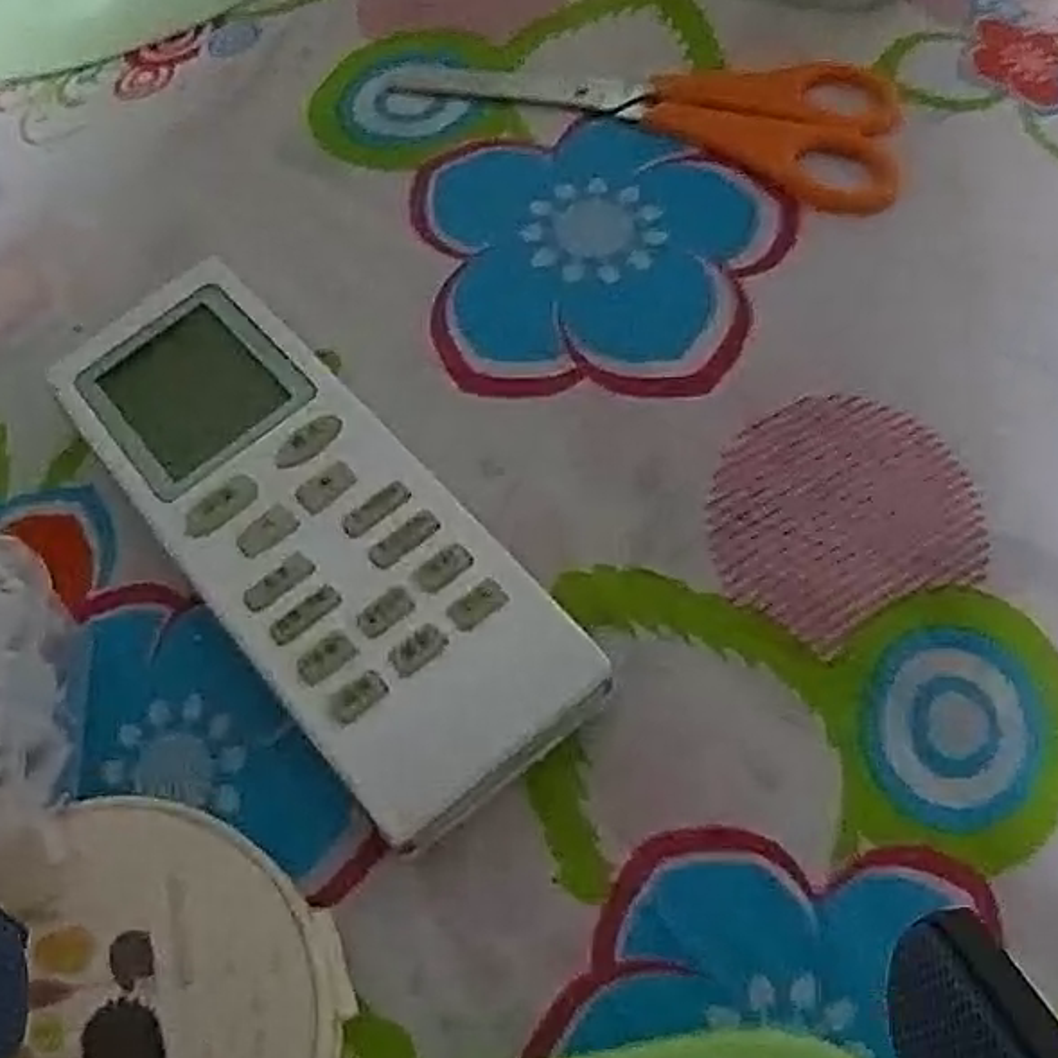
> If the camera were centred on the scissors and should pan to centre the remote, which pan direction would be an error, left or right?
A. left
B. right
B
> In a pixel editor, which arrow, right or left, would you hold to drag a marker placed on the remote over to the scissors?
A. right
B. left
A
